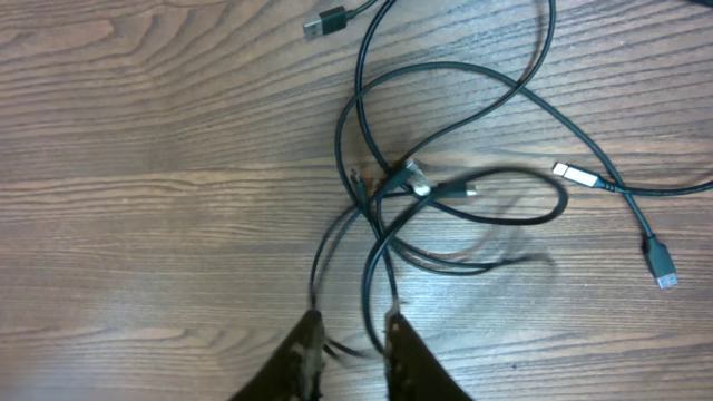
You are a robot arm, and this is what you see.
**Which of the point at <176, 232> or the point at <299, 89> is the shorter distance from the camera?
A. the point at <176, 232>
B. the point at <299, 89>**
B. the point at <299, 89>

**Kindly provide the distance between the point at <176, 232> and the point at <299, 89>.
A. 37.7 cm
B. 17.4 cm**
B. 17.4 cm

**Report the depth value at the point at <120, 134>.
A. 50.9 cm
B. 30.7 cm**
B. 30.7 cm

